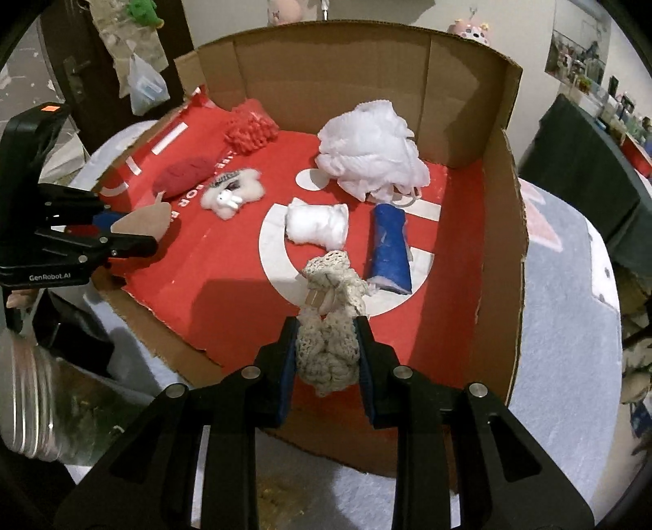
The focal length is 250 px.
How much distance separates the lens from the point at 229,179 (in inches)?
8.48

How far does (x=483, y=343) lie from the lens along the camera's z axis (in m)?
0.10

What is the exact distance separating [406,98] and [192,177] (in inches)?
8.73

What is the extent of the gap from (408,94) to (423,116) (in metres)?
0.03

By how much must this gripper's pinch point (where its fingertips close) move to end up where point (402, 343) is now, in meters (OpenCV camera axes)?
(0.047, 0.015, 0.014)

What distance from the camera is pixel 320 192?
0.22 m

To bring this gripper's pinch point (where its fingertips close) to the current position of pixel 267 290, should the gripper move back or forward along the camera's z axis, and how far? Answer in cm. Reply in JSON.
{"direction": "forward", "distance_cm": 3.8}

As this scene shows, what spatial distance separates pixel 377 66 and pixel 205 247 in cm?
22.0

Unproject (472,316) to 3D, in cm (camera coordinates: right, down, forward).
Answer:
(8.5, 3.2, 12.4)

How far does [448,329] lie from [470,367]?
35mm

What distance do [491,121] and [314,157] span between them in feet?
0.59

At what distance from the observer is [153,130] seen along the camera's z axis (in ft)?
0.71

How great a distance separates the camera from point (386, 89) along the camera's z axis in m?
0.19

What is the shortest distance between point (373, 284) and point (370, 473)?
10.9cm

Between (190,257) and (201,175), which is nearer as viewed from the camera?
(190,257)

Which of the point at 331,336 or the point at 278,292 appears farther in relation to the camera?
the point at 278,292

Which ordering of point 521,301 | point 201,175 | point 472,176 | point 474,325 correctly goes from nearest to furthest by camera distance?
point 521,301 < point 474,325 < point 472,176 < point 201,175

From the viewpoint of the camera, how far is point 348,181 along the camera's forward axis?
7.31 inches

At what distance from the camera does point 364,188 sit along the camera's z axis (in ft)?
0.59

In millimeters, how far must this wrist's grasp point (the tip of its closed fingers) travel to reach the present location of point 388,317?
47

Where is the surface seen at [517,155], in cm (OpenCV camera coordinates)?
(88.8, -47.8, 82.3)

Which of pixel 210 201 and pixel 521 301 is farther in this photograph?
pixel 210 201

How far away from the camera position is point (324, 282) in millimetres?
129

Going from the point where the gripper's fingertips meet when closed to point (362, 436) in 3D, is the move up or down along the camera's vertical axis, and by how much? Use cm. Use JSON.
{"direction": "down", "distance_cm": 5.4}

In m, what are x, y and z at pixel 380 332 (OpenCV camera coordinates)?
(0.035, 0.045, 0.148)

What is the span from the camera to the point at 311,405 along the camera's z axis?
0.407ft

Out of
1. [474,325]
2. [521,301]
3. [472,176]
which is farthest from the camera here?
[472,176]
